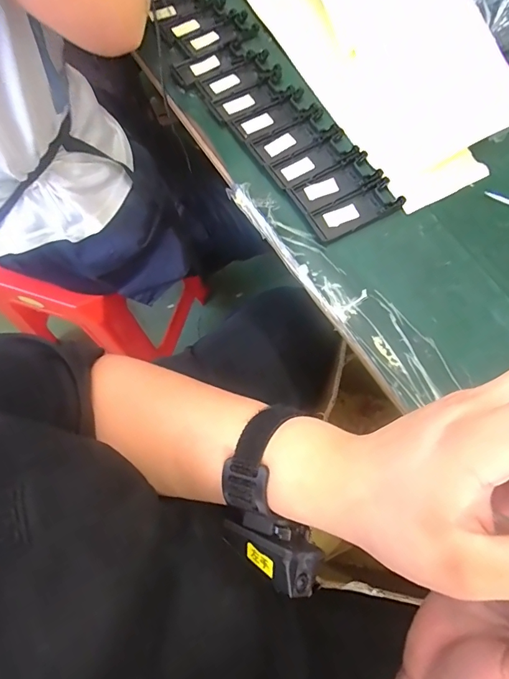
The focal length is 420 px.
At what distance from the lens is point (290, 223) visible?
44.6cm

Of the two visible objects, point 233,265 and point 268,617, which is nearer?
point 268,617

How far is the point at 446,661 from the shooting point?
24.8 centimetres

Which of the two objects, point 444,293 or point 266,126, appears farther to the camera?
point 266,126

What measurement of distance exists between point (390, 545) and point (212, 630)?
171mm

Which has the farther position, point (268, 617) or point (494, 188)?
point (494, 188)

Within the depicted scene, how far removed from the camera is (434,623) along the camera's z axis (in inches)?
10.84

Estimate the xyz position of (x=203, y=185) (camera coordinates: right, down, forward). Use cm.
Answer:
(-7.5, -22.4, 61.1)

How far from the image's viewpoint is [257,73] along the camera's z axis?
51.4 centimetres

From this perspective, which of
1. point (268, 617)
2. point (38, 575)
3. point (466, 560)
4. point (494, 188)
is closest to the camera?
point (466, 560)

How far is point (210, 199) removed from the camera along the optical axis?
62.5cm

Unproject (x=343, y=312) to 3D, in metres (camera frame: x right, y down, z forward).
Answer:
(0.088, -0.027, 0.412)

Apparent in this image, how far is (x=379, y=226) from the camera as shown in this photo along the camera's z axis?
44.2 cm

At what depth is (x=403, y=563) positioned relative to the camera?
0.649 ft

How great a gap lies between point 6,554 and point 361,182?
44.2cm

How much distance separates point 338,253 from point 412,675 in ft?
1.14

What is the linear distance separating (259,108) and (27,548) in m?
0.49

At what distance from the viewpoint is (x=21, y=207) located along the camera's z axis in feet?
1.73

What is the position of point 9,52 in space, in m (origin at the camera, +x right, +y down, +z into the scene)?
(-0.223, -0.261, 0.380)

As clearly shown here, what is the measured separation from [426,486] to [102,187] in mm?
548

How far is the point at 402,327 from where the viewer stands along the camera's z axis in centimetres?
40.7

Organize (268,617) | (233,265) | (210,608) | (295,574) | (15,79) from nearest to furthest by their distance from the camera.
(295,574)
(210,608)
(268,617)
(15,79)
(233,265)

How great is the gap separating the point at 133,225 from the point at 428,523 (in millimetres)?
549
